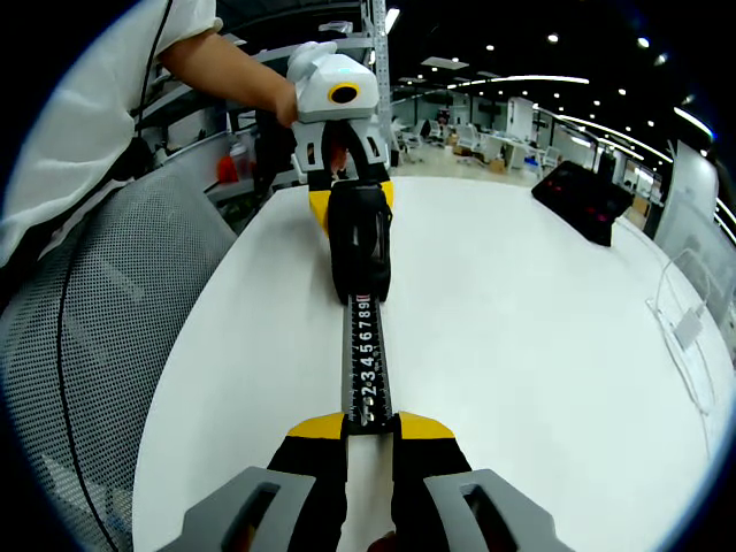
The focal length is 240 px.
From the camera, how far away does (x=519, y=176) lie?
3112 mm

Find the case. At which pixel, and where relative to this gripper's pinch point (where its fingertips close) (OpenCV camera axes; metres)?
(358,236), offset (-0.013, -0.102, 0.042)

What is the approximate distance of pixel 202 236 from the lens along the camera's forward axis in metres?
0.26

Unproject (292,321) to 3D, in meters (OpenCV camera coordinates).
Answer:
(-0.060, 0.021, 0.177)

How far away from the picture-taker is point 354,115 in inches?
7.60

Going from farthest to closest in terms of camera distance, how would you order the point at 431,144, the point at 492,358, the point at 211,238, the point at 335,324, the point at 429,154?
the point at 431,144, the point at 429,154, the point at 211,238, the point at 335,324, the point at 492,358

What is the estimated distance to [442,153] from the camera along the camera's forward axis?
3.81 metres

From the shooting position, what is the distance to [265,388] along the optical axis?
0.14 meters

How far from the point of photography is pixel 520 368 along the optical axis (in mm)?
140

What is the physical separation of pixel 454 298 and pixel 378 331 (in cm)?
7.5

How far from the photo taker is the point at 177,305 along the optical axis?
20.3 cm

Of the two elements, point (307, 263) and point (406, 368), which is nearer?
point (406, 368)

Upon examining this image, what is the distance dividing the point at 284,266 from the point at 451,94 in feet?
19.71

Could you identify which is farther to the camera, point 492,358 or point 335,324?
point 335,324

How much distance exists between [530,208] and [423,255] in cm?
28.1

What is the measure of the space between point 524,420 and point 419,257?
0.17 m

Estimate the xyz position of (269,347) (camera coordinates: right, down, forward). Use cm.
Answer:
(-7.2, 3.9, 15.9)

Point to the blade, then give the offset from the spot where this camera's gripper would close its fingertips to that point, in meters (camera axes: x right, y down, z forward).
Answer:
(365, 369), offset (-0.008, -0.017, 0.012)

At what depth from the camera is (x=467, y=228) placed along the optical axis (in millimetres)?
279
